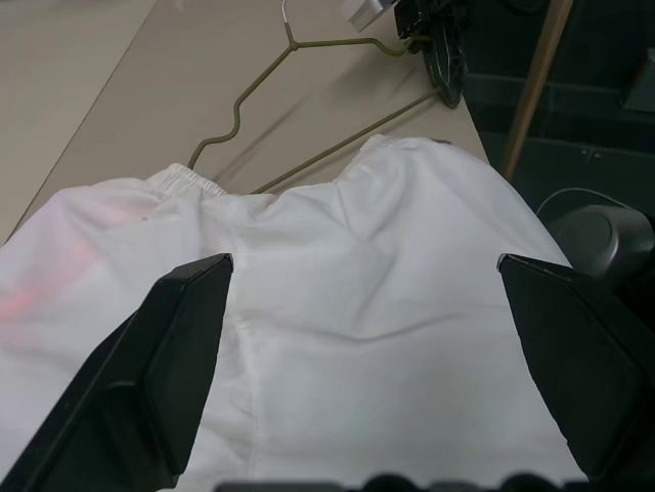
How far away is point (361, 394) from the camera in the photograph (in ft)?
0.666

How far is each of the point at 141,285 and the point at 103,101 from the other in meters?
0.289

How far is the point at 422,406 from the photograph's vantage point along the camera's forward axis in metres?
0.197

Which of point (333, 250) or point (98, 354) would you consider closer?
point (98, 354)

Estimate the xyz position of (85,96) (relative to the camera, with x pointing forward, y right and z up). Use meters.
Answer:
(0.435, -0.263, 0.168)

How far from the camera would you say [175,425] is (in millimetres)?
69

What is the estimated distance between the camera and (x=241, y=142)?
35.5 centimetres

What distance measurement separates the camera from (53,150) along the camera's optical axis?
0.380 meters

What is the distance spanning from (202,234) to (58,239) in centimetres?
9.9

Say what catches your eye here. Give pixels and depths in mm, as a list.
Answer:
- gathered waistband (189,176): 293 mm

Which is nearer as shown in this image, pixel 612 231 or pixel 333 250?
pixel 333 250

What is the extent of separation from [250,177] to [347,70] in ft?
0.587

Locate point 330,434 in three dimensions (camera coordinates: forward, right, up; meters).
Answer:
(0.192, 0.002, -0.088)

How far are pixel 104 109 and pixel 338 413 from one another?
0.396m

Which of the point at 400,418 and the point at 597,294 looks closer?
the point at 597,294

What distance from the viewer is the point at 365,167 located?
30.2 centimetres

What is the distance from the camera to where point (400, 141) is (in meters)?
0.310

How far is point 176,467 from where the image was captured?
70 mm
